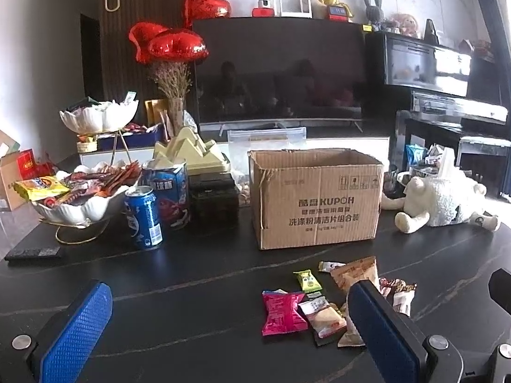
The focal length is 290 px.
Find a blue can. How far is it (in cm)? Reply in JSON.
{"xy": [144, 218], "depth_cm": 50.0}
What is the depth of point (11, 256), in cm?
47.9
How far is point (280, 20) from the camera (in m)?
1.554
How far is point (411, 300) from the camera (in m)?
0.332
